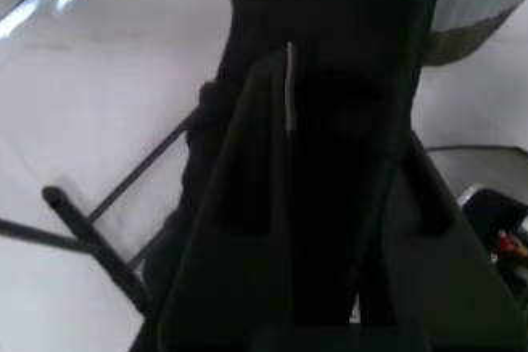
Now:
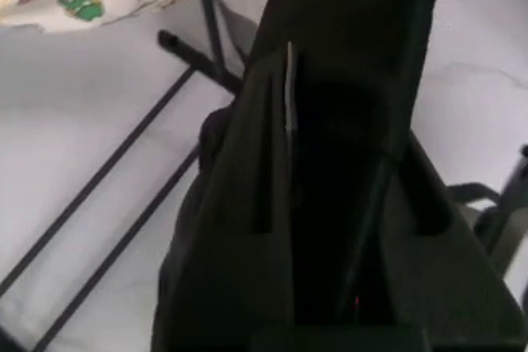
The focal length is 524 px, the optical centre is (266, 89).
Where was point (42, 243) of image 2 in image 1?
[143, 167]
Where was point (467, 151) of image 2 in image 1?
out of view
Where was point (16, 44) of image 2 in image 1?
out of view
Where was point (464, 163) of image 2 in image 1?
out of view
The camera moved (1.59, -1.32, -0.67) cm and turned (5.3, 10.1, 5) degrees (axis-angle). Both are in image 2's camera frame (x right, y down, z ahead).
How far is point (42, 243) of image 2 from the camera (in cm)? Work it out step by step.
Same point in image 1: (143, 167)
Lens distortion: small
Without the rotation = (143, 167) rotated by (-5.3, -10.1, -5) degrees = (47, 239)
Parallax in x = 47 - 42 = 5 px, too small to triangulate
Depth ~ 109.4 cm
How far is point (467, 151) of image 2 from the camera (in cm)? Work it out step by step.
Same point in image 1: out of view, so can't triangulate
Depth ~ 119.1 cm
